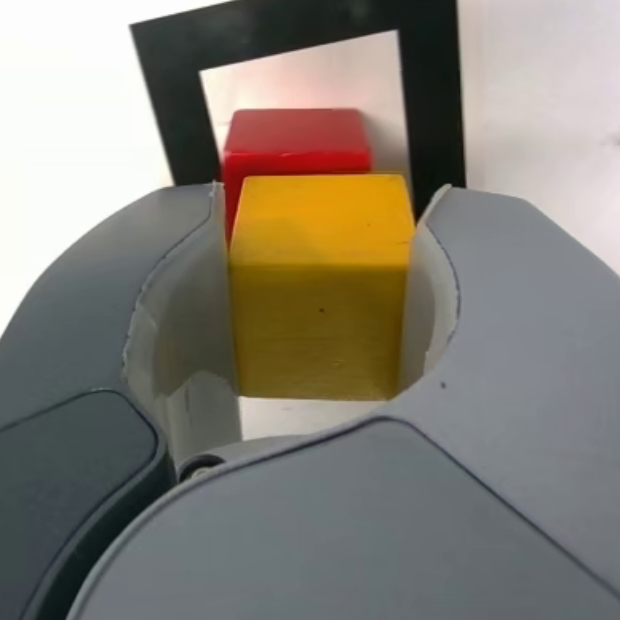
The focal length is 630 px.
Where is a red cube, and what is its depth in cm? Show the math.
Location: (270, 141)
Opposite edges: (222, 174), (371, 161)
Apparent size = sqrt((371 - 222)^2 + (174 - 161)^2) = 150 px
True size ≈ 4.1 cm
Depth = focal length * true size / apparent size = 630 * 4.1 / 150 = 17.2 cm
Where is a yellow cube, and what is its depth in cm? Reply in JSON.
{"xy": [323, 325], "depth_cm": 12.5}
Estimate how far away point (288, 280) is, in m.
0.12
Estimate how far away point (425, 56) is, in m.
0.19
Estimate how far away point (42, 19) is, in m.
0.19
